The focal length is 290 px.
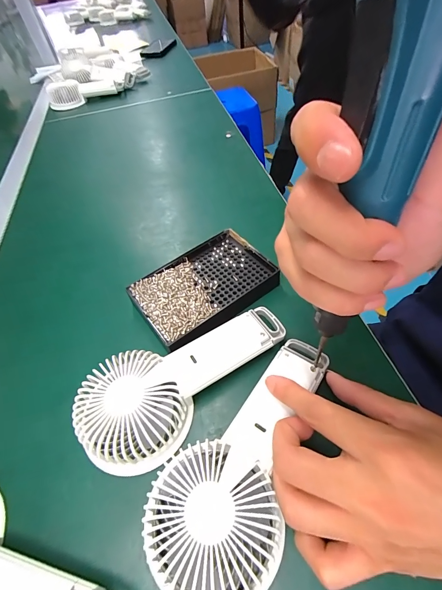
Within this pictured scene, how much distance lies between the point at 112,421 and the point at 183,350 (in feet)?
0.24

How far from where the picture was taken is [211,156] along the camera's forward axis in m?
0.50

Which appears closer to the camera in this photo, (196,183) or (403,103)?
(403,103)

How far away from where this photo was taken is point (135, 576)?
18.6 centimetres

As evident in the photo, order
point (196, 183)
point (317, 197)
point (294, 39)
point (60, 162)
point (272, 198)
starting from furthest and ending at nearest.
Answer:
point (294, 39), point (60, 162), point (196, 183), point (272, 198), point (317, 197)

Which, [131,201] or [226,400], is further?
[131,201]

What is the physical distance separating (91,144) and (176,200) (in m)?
0.25

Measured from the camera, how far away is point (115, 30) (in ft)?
3.73

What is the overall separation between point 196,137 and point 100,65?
406 mm

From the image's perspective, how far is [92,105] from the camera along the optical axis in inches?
26.48

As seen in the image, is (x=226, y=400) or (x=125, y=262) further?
(x=125, y=262)

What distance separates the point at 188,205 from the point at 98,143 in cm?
26.8

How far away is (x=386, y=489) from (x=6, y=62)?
2071 mm

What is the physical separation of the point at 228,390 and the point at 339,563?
0.412 feet

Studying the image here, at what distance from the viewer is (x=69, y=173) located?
473 millimetres

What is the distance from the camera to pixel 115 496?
222 mm

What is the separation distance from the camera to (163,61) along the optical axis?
32.68 inches

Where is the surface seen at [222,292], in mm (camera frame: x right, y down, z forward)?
(2, -2, 297)

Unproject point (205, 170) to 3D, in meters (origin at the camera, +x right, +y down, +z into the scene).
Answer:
(-0.025, -0.202, 0.470)

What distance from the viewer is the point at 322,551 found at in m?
0.16

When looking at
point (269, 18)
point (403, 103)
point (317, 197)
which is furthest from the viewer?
point (269, 18)

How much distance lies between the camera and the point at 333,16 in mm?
922

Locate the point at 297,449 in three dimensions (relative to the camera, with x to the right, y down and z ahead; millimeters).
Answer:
(44, 88, 165)
